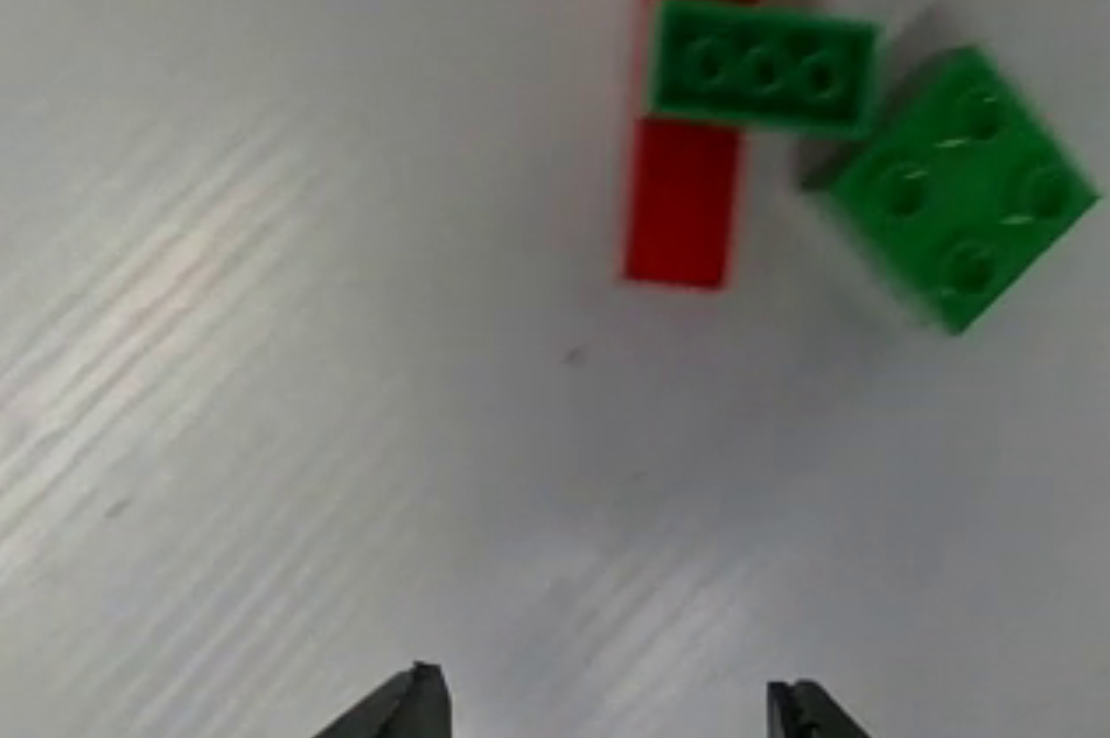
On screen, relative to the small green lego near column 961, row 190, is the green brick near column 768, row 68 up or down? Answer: up
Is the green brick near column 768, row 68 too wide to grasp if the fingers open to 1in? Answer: no
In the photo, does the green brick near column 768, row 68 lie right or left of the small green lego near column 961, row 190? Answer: left
